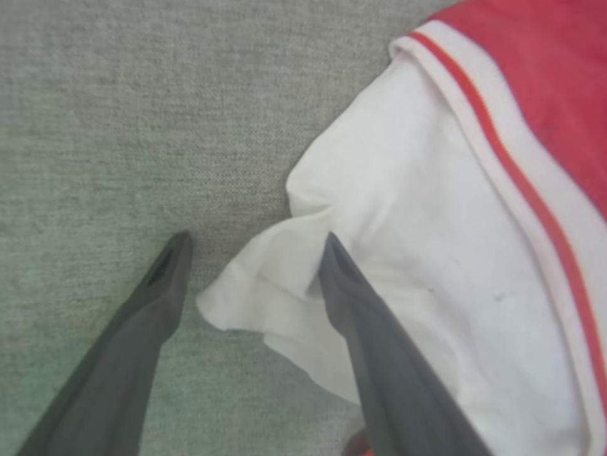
Say the depth of the surface at x=202, y=380. (in inches) Round it. Write numbers in words. Four inches.
Say the depth of the surface at x=219, y=45. (in inches) Round it. Write numbers in words. Three inches.
Say the depth of the surface at x=403, y=244. (in inches) Round it. Write numbers in words. Four inches.
Say the depth of the surface at x=126, y=84. (in inches) Round it. Write numbers in words. Three inches.
Say the depth of the surface at x=102, y=216. (in inches) Round it. Write numbers in words. Three inches.
Say the depth of the surface at x=296, y=151. (in inches) Round it. Write numbers in words. Four inches.
